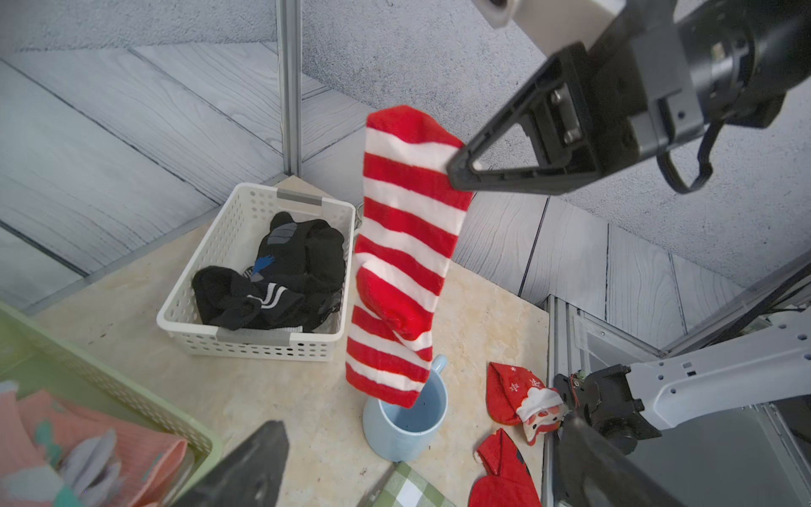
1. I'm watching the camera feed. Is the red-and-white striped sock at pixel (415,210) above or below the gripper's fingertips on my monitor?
above
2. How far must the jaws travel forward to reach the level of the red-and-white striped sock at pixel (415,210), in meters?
0.119 m
